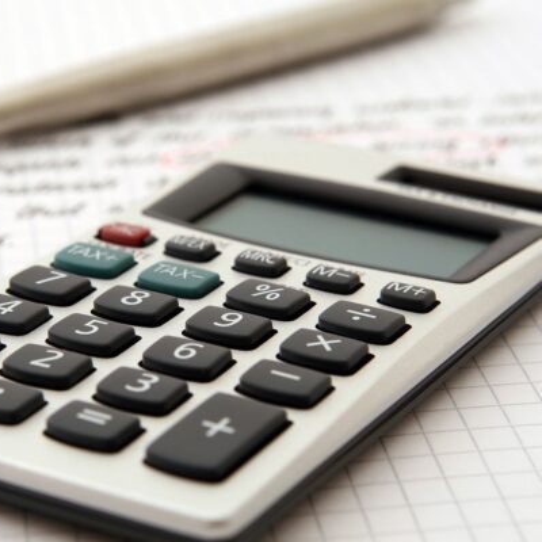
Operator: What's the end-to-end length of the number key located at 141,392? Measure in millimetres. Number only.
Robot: 11
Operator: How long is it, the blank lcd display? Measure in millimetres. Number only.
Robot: 42
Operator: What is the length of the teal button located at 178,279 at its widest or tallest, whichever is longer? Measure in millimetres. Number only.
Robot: 11
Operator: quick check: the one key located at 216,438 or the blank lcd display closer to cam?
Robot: one key
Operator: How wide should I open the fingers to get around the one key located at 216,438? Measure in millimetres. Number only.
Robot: 9
